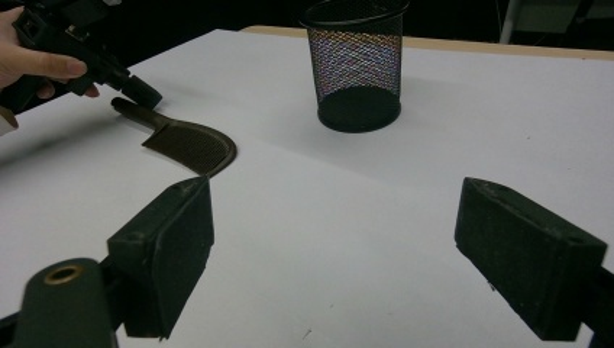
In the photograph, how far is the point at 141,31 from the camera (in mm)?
1211

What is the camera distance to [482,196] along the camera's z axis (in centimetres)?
8.2

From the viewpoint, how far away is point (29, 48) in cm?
29.7

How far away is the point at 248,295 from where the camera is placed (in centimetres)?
18.3

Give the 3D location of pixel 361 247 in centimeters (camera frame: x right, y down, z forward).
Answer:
(3.4, 4.6, 19.7)

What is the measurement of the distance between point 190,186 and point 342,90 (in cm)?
20.5

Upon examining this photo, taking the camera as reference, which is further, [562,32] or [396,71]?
[562,32]

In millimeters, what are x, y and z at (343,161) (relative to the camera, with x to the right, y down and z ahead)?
(31, -10, 263)

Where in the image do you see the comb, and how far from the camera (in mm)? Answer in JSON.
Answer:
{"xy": [190, 142], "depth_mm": 311}

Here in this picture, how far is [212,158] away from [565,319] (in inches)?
10.58

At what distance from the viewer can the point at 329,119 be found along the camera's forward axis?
0.298 meters

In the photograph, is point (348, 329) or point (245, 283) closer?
point (348, 329)

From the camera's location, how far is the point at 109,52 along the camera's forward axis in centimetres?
35.7

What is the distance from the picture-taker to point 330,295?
0.577ft

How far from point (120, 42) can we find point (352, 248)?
131.6 centimetres

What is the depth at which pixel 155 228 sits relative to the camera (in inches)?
2.62

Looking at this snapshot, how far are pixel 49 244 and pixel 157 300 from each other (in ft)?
0.790

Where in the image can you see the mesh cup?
[355, 65]

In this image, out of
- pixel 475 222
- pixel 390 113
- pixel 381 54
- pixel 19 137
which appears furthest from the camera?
pixel 19 137
